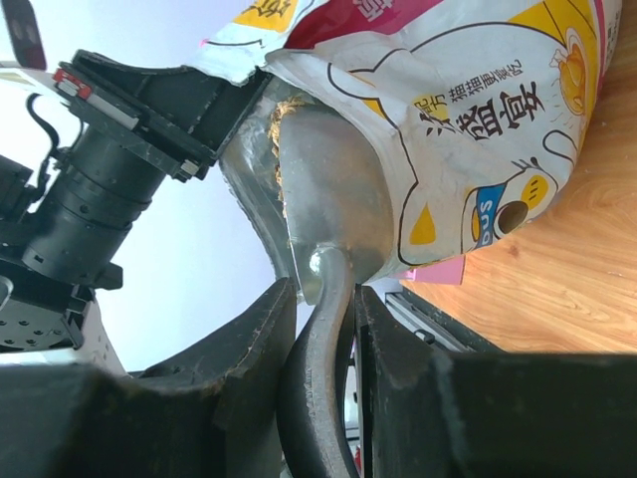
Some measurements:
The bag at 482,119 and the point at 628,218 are 16.2 centimeters apart.
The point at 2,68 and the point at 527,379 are 30.6 centimeters apart.
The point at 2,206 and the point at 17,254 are 3.7 centimeters apart.
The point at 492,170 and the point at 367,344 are 19.7 centimeters apart.
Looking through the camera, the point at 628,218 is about 30.9 centimeters away.
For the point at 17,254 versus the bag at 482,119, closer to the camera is the bag at 482,119.
